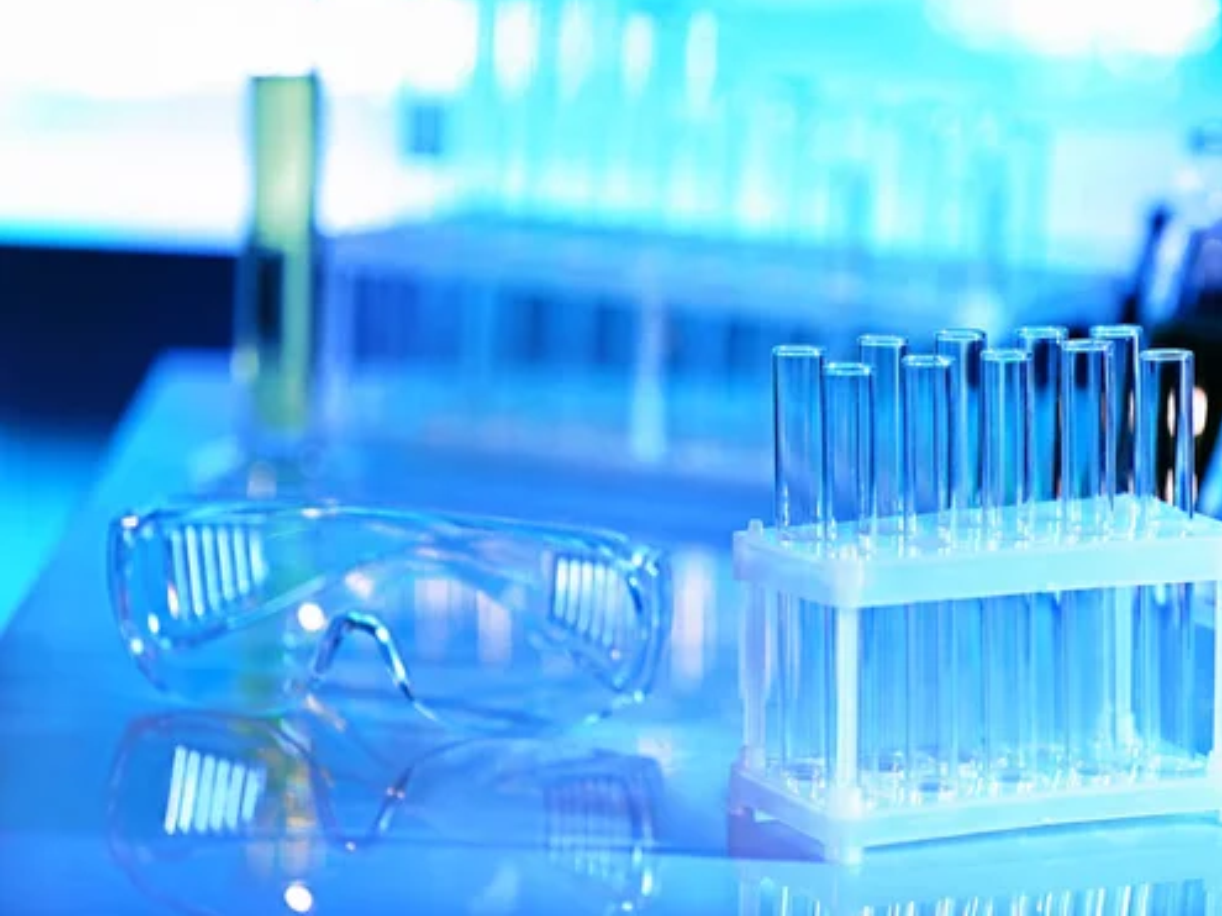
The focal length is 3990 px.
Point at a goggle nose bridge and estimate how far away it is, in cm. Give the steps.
Position in the image: (376, 635)
Edges: (324, 633), (411, 677)
Apparent size = sqrt((411 - 324)^2 + (677 - 633)^2) = 97 px
Physical size ≈ 2.9 cm
Distance from the camera = focal length * physical size / apparent size = 3990 * 2.9 / 97 = 119.3 cm
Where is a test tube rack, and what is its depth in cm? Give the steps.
Position in the image: (988, 616)
Edges: (731, 774), (1191, 492)
Apparent size = sqrt((1191 - 731)^2 + (774 - 492)^2) = 540 px
Physical size ≈ 14.6 cm
Distance from the camera = focal length * physical size / apparent size = 3990 * 14.6 / 540 = 107.9 cm
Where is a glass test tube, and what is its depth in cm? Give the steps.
Position in the image: (885, 623)
Edges: (885, 801), (889, 337)
Apparent size = sqrt((889 - 885)^2 + (801 - 337)^2) = 464 px
Physical size ≈ 12.5 cm
Distance from the camera = focal length * physical size / apparent size = 3990 * 12.5 / 464 = 107.5 cm
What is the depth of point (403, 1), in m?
1.734
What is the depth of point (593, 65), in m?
1.734
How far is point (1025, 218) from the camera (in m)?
1.707
